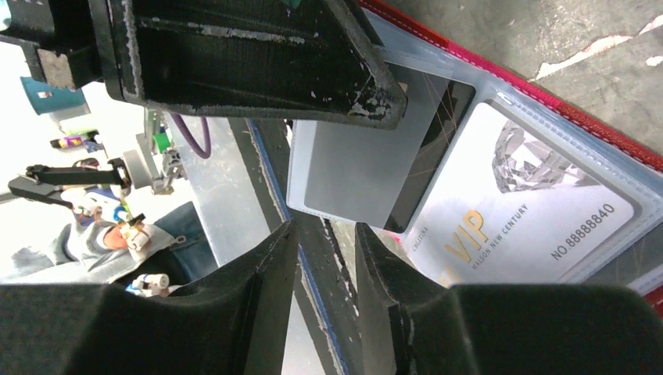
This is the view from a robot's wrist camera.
In this photo, is the gripper on the left or the right side of the black card at (433, 149)?

left

The silver VIP card at (516, 215) must be brought in line with the gripper. Does it move left or right in the image?

left

For reaching the silver VIP card at (516, 215), does the black card at (433, 149) go up or down in the picture?

down

